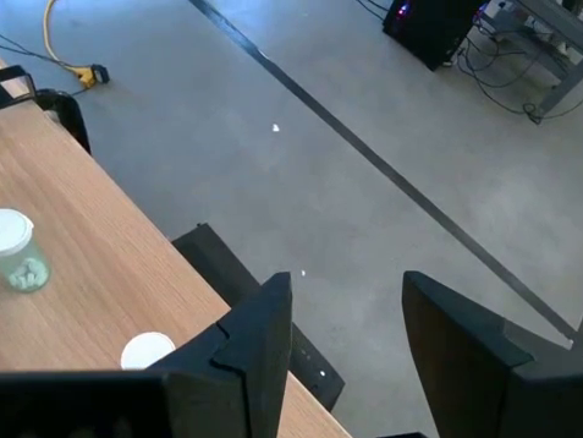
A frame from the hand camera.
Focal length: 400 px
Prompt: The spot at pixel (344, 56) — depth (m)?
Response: 2.256 m.

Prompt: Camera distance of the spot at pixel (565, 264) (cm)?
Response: 183.5 cm.

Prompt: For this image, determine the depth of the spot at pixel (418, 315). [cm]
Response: 9.1 cm.

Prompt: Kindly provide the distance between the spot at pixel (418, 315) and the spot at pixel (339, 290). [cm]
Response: 139.1 cm.

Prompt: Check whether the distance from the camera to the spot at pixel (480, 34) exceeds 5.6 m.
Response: No.

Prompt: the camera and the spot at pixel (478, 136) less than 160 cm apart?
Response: No.

